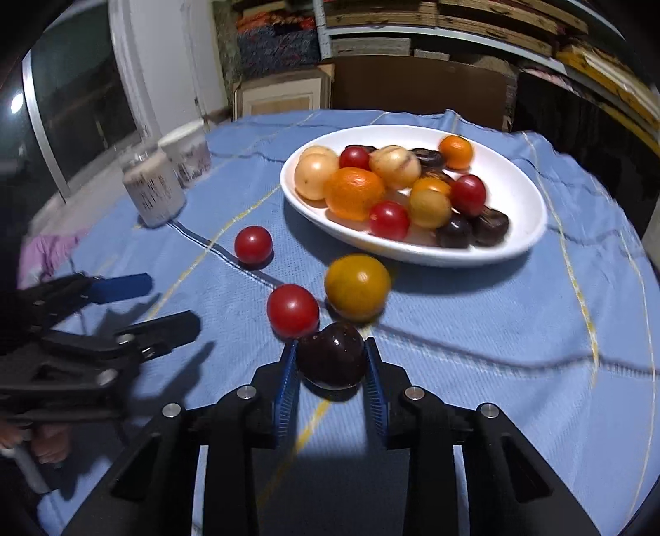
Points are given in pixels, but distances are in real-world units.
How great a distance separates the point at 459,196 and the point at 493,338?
0.311ft

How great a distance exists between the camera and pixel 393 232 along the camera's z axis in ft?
0.532

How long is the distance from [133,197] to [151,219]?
38 mm

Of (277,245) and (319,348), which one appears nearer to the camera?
(319,348)

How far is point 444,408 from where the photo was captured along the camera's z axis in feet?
0.215

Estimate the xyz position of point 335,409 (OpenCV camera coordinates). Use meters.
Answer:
(0.002, 0.066, 0.120)

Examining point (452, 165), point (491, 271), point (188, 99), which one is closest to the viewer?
point (491, 271)

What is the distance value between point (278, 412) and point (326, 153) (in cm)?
21.9

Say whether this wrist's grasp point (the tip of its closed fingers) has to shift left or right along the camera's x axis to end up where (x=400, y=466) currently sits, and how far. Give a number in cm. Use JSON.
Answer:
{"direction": "right", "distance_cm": 3.2}

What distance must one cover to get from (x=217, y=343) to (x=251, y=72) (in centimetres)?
171.8

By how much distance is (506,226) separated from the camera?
0.153 meters

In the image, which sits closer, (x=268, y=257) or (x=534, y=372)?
(x=534, y=372)

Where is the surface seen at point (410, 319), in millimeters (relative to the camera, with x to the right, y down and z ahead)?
(48, 23, 149)

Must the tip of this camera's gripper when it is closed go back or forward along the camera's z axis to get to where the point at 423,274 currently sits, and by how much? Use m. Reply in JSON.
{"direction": "forward", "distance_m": 0.040}

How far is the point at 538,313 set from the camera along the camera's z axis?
0.442 feet

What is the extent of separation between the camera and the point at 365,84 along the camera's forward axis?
93.1 cm

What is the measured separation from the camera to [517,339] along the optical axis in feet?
0.418

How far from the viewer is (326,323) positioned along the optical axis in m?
0.153

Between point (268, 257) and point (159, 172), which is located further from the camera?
point (159, 172)

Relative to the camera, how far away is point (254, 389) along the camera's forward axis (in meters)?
0.077

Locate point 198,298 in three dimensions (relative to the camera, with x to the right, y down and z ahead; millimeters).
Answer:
(-102, 13, 176)

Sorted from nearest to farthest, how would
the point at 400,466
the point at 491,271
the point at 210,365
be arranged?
1. the point at 400,466
2. the point at 210,365
3. the point at 491,271

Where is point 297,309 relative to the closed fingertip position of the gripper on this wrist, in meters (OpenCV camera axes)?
(-0.019, -0.021, 0.005)

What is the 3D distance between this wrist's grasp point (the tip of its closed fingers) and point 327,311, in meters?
0.034

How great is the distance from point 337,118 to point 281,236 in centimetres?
37.1

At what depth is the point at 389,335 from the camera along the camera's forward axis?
14.4cm

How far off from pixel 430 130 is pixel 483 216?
19.7 cm
